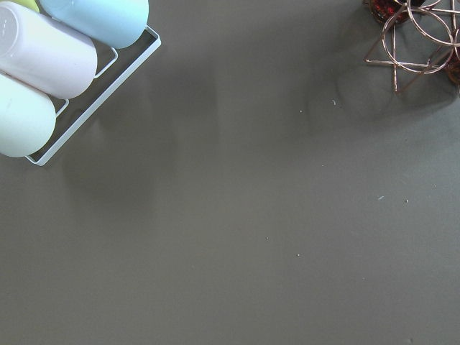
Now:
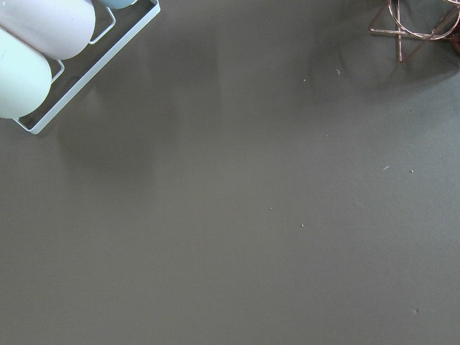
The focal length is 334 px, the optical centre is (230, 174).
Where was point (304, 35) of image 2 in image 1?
[301, 66]
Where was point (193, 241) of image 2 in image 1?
[192, 269]
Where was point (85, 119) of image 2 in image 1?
[89, 150]
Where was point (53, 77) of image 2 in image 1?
[58, 111]
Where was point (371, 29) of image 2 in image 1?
[367, 59]
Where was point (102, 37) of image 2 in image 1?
[105, 70]
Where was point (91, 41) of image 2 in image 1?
[95, 75]
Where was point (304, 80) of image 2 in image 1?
[300, 110]
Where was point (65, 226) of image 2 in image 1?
[69, 255]
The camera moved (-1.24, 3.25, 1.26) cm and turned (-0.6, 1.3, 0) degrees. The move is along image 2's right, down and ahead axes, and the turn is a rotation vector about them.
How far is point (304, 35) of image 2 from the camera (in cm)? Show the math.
In image 1: (301, 66)
Lens distortion: small
Without the rotation = (301, 66) rotated by (0.6, -1.3, 0) degrees = (293, 63)
Shift in y = 63 − 35 = 28 px
Pixels from centre = 63 − 174 = -111 px
Depth = (focal length × move down − pixels from centre × move ahead) ÷ shift = (334 × 3.25 − (-111) × 1.26) ÷ 28 = (1085.5 − (-139.86)) ÷ 28 = 1225.36 ÷ 28 = 43.8 cm
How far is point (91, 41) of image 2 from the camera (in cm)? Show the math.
In image 1: (95, 75)
Lens distortion: small
Without the rotation = (95, 75) rotated by (0.6, -1.3, 0) degrees = (86, 70)
Shift in y = 70 − 41 = 29 px
Pixels from centre = 70 − 174 = -104 px
Depth = (focal length × move down − pixels from centre × move ahead) ÷ shift = (334 × 3.25 − (-104) × 1.26) ÷ 29 = (1085.5 − (-131.04)) ÷ 29 = 1216.54 ÷ 29 = 41.9 cm
